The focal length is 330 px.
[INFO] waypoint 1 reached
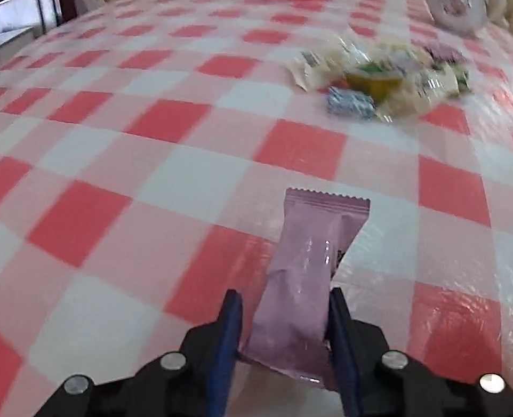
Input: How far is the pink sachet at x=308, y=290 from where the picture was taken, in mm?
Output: 110 mm
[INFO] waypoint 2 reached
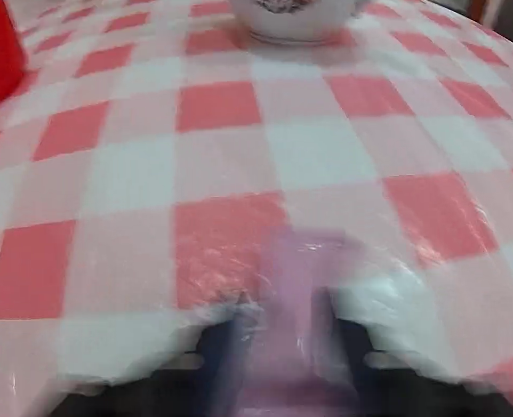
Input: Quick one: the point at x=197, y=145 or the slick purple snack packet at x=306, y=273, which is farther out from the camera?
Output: the point at x=197, y=145
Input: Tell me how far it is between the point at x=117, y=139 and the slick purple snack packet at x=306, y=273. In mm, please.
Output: 148 mm
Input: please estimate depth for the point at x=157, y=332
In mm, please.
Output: 123 mm
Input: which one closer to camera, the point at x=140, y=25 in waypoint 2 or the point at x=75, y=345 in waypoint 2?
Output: the point at x=75, y=345 in waypoint 2
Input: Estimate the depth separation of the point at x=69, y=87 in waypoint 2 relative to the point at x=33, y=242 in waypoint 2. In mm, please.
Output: 101 mm
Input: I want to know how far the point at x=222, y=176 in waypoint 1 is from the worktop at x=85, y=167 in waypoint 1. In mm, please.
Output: 106 mm
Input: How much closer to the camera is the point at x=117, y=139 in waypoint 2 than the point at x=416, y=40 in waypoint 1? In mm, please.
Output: 245 mm
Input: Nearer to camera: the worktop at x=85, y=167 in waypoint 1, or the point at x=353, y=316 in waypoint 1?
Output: the point at x=353, y=316 in waypoint 1
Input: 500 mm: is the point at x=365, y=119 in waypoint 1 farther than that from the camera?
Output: no
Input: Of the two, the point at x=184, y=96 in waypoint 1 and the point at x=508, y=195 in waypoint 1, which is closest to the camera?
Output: the point at x=508, y=195 in waypoint 1
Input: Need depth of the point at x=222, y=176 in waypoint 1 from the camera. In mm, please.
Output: 208 mm
